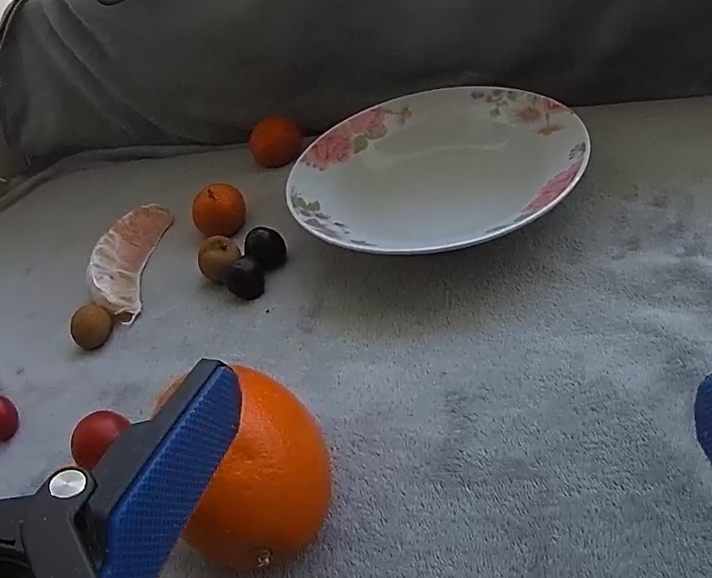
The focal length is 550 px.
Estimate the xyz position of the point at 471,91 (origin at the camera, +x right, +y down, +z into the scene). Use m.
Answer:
(0.078, -0.138, 0.360)

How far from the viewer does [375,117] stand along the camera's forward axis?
0.370 m

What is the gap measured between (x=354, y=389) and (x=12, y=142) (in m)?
0.516

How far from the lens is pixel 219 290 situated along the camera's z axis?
318 millimetres

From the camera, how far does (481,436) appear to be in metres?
0.198

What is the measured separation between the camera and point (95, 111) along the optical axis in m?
0.495

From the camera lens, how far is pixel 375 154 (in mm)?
359

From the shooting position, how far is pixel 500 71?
37.3 cm

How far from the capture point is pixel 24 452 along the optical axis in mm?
253

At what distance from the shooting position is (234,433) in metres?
0.116

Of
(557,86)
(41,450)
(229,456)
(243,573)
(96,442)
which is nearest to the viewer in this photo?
(229,456)

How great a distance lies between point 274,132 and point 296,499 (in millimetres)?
302

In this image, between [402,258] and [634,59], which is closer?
[402,258]

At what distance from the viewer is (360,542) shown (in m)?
0.181

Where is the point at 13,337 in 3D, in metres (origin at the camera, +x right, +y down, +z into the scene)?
(-0.247, 0.043, 0.339)

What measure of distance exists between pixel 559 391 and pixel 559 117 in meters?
0.185

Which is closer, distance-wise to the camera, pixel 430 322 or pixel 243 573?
pixel 243 573

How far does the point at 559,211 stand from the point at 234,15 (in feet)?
0.905

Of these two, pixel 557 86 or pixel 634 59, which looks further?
pixel 557 86

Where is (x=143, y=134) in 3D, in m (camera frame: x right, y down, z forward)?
(-0.215, -0.143, 0.499)

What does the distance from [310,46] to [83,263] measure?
23.9cm

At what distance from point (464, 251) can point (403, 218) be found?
0.150 ft

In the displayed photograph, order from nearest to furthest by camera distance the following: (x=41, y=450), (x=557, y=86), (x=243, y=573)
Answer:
(x=243, y=573) → (x=41, y=450) → (x=557, y=86)
